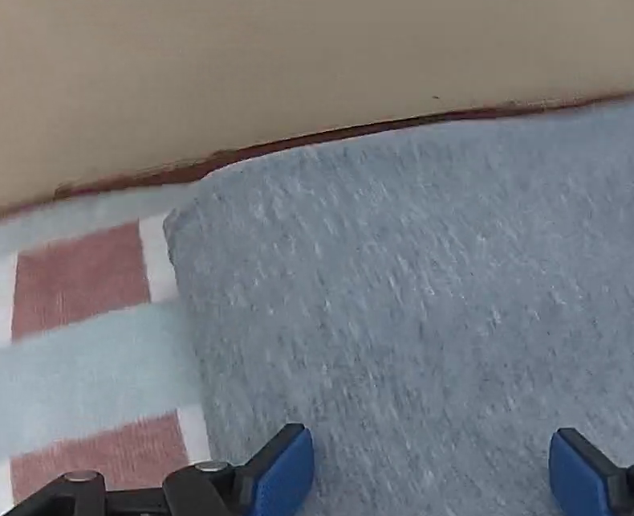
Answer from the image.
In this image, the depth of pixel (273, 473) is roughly 11.7 cm.
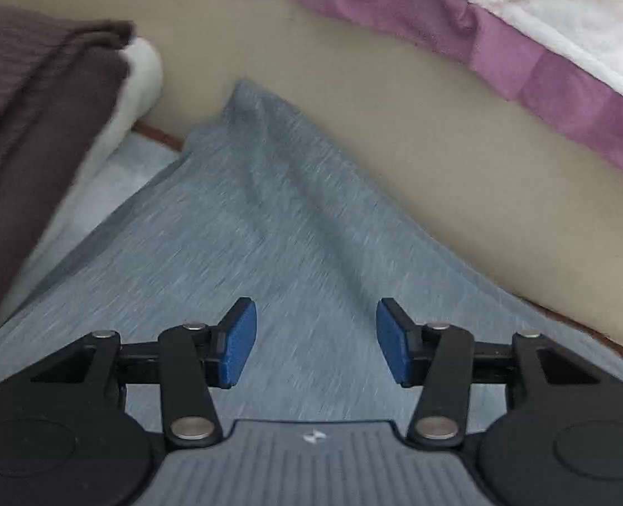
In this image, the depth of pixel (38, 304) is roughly 23.1 cm.
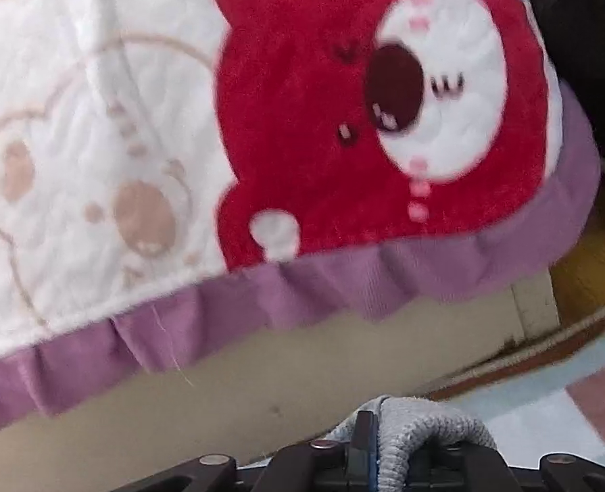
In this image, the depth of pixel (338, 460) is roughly 9.4 cm.
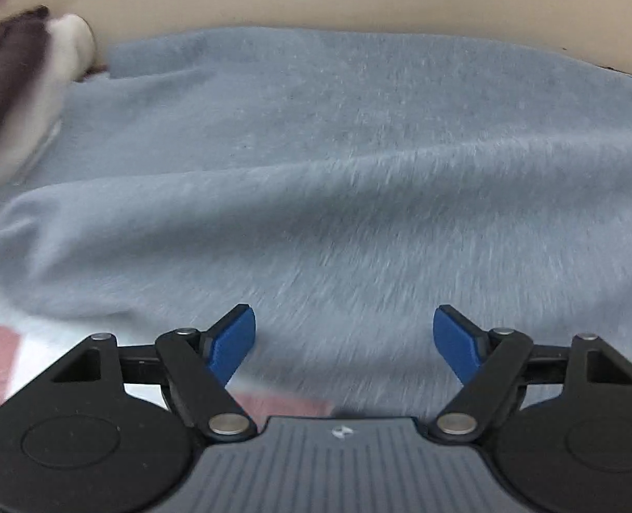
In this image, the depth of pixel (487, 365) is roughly 8.4 cm.
